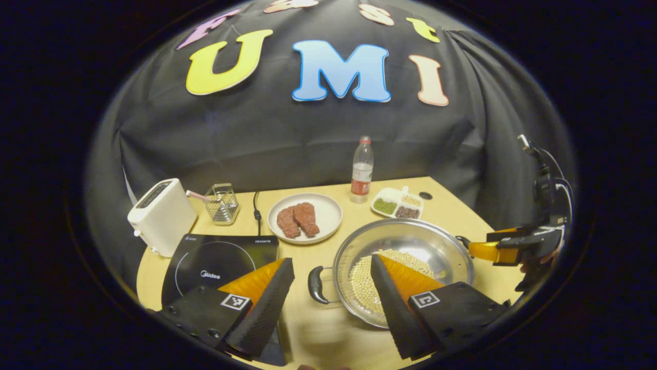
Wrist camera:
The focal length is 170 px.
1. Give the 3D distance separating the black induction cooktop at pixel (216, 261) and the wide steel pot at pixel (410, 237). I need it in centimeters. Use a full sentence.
The black induction cooktop at pixel (216, 261) and the wide steel pot at pixel (410, 237) sit about 44.2 centimeters from each other.
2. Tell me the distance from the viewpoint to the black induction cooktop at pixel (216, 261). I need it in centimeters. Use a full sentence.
The black induction cooktop at pixel (216, 261) has a depth from the camera of 25.9 centimeters.
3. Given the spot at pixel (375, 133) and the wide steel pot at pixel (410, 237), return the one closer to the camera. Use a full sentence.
Depth-wise, of the spot at pixel (375, 133) and the wide steel pot at pixel (410, 237), the nearer is the wide steel pot at pixel (410, 237).
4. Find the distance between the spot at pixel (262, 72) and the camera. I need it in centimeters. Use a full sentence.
The camera is separated from the spot at pixel (262, 72) by 38.6 centimeters.
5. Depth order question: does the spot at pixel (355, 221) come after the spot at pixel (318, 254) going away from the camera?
Yes
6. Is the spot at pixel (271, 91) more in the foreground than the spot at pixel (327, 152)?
Yes
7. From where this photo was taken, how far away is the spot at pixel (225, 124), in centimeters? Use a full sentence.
Measured from the camera, the spot at pixel (225, 124) is 44.9 centimeters away.
